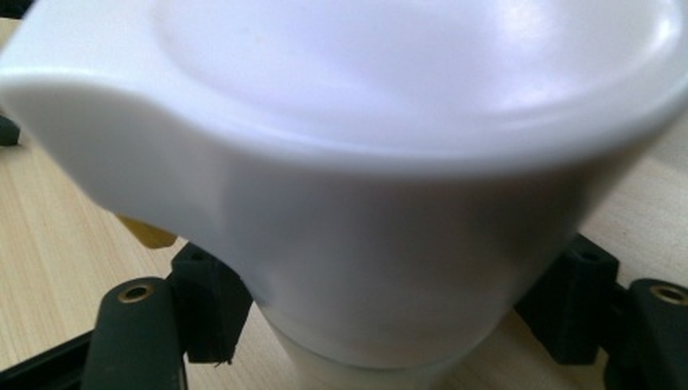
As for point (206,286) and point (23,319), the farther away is point (23,319).
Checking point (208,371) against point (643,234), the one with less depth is point (208,371).
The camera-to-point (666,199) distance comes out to 16.0 centimeters.
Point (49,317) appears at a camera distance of 15.5 centimeters.
